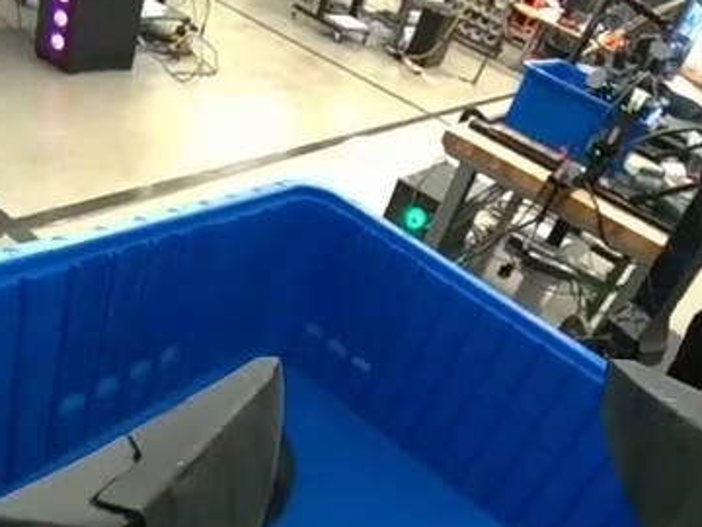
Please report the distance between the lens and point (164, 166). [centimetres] About 290.7 cm from the camera.
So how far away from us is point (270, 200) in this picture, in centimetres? Roughly 58.0 cm.
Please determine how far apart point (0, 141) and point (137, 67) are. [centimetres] approx 132.2 cm
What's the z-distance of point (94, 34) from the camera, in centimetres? 340.8 cm or so.
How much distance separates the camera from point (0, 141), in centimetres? 263.2 cm, roughly.
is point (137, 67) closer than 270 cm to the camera No
